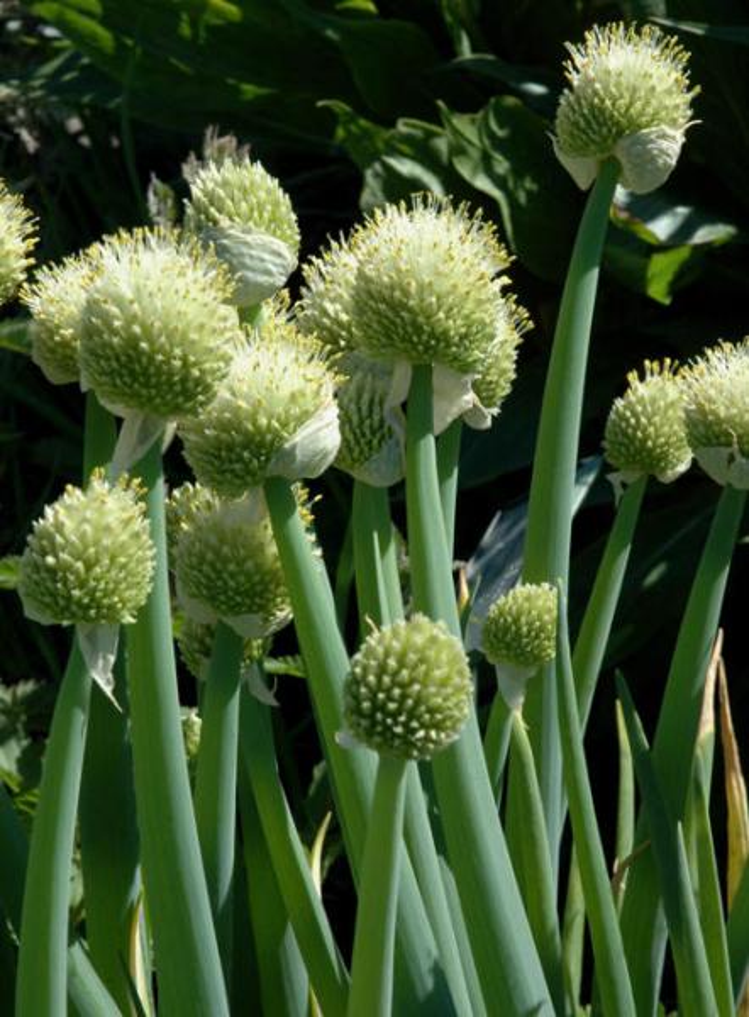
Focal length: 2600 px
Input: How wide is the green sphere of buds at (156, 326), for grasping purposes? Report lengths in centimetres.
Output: about 5.3 centimetres
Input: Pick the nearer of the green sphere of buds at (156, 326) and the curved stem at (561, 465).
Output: the green sphere of buds
